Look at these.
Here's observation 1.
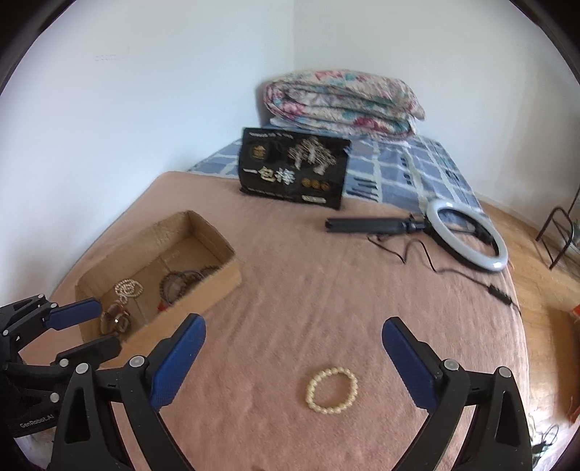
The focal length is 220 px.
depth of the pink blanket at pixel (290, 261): 36.4cm.
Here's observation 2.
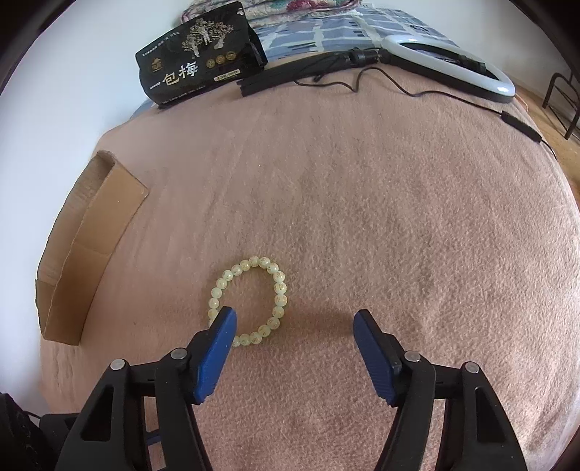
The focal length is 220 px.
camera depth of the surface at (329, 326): 12.7cm.
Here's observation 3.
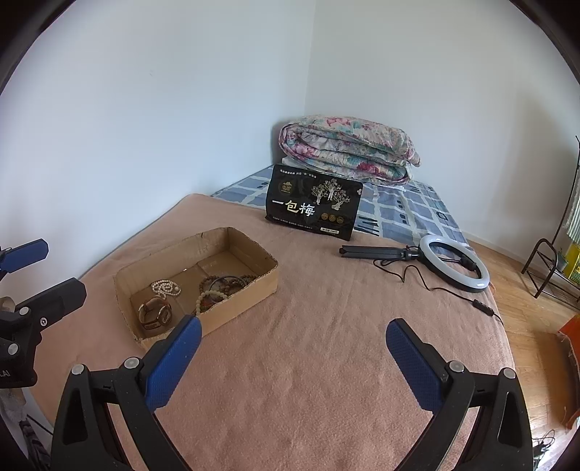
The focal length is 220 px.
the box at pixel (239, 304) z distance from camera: 33.0cm.
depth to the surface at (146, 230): 51.5cm.
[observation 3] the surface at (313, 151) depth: 107.8cm.
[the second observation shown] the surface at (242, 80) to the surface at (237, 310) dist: 29.5cm.
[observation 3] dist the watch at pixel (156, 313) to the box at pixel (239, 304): 14.7cm.
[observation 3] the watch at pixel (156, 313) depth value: 31.0cm.
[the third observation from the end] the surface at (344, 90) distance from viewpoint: 76.1cm.
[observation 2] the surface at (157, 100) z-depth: 30.6cm.
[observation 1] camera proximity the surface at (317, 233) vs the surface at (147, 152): The surface at (317, 233).
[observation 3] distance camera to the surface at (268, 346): 30.6cm.
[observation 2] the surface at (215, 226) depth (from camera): 17.8cm.
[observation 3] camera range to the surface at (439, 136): 114.9cm.
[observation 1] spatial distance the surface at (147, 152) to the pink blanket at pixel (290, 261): 52.6cm.
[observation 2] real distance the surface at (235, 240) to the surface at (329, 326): 9.4cm.
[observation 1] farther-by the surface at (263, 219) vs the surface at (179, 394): 23.3cm.
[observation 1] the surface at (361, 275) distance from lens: 34.5cm.
